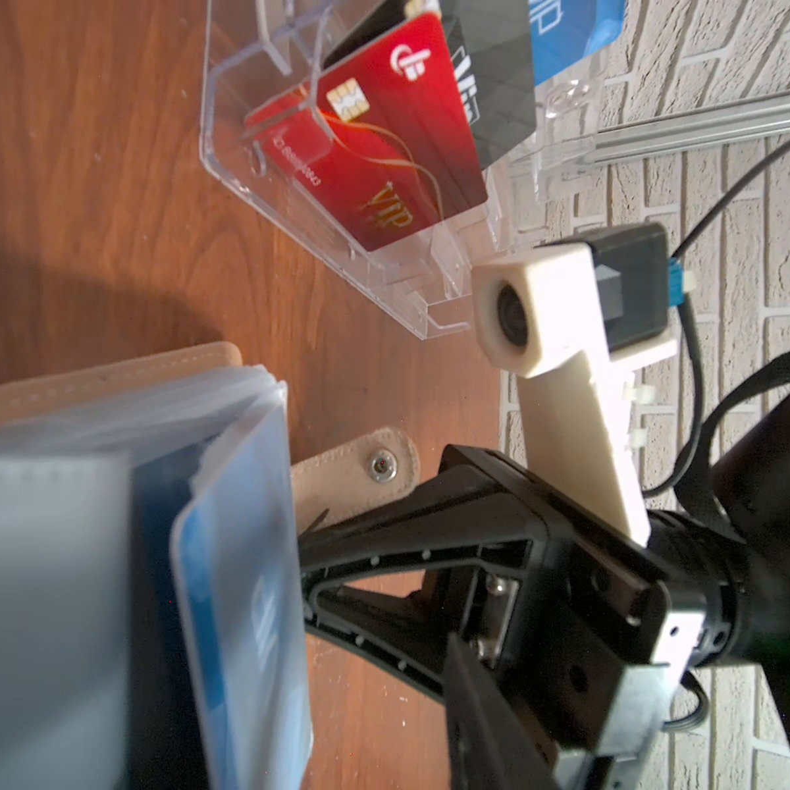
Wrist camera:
I'd like to know the width of the red VIP card near [382, 157]. Roughly is fine. 2in.
what is distance between the red VIP card near [382, 157] and the blue credit card near [575, 28]
Roughly is fine. 3in.
